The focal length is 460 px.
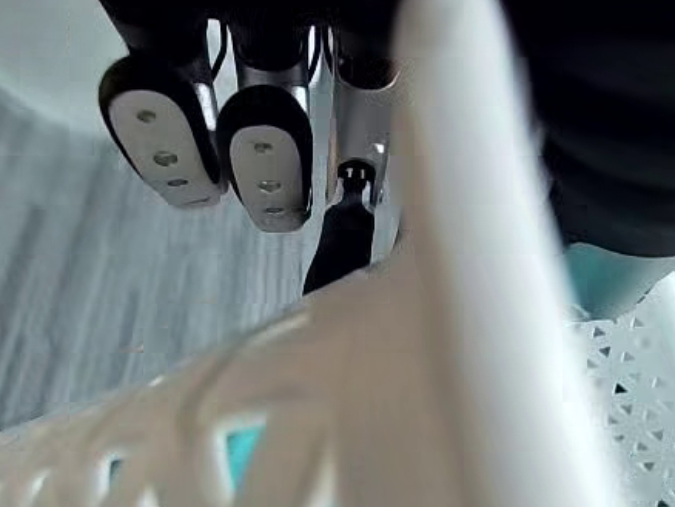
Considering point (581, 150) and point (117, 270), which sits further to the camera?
point (117, 270)

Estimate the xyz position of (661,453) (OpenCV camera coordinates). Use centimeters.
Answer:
(14.0, 8.6, 19.3)

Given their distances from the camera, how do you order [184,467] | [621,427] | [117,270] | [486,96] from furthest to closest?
[117,270], [621,427], [184,467], [486,96]

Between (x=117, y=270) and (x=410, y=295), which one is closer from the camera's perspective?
(x=410, y=295)

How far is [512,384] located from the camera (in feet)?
0.18

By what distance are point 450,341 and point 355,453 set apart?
1.86 inches

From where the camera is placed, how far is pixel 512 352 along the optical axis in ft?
0.20

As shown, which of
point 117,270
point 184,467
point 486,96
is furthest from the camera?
point 117,270

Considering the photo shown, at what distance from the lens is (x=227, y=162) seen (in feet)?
0.40

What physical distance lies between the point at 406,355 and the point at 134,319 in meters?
0.91

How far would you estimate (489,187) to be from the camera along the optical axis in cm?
6.5

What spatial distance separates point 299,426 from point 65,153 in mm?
899

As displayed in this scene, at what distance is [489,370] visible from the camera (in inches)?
2.28

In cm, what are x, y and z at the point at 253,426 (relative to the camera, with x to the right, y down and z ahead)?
(-1.8, 3.7, 10.2)

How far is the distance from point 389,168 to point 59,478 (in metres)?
0.12

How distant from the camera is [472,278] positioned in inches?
2.61

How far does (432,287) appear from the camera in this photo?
7.0cm

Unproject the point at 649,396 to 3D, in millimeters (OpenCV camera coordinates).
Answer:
(134, 62, 194)

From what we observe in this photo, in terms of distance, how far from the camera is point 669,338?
190 millimetres

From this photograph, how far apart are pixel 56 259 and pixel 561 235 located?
88.6cm

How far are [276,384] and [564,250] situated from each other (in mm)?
73

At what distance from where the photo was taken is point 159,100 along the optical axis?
91 mm
